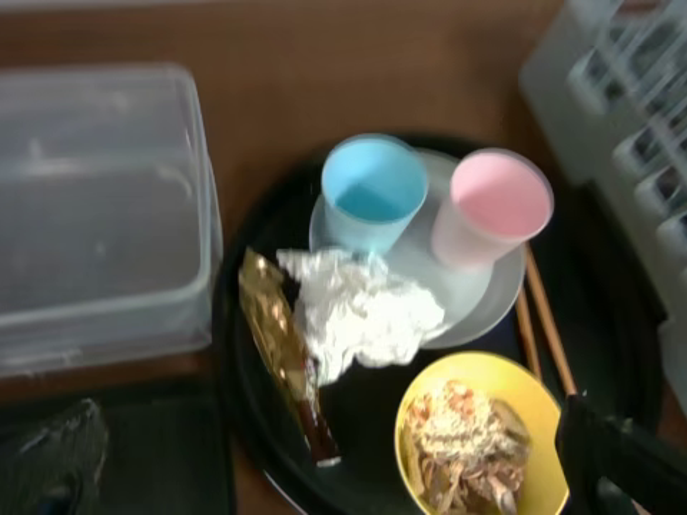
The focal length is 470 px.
Q: How far is the napkin at column 357, row 311 from me, looking through this camera?
(a) 23 centimeters
(b) 34 centimeters
A: b
Q: depth from camera for the spot at pixel column 259, row 241
(a) 12 centimeters
(b) 6 centimeters
(c) 22 centimeters
(d) 40 centimeters
A: d
Q: Please determine whether the spot at pixel column 434, row 128 is closer to the camera than the spot at pixel column 390, row 186.
(a) No
(b) Yes
A: a
